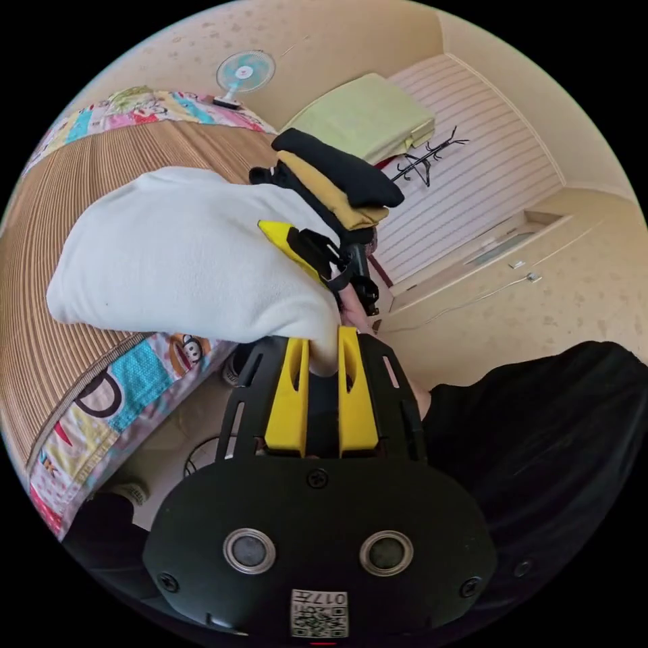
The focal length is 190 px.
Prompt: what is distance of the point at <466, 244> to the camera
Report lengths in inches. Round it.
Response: 73 inches

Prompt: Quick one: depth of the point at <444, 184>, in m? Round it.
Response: 1.54 meters

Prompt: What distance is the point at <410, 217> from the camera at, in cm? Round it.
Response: 189 centimeters

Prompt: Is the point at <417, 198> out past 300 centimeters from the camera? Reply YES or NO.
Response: NO

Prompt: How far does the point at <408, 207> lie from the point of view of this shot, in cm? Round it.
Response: 182 centimeters

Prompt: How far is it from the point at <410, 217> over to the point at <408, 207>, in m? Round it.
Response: 0.12 meters

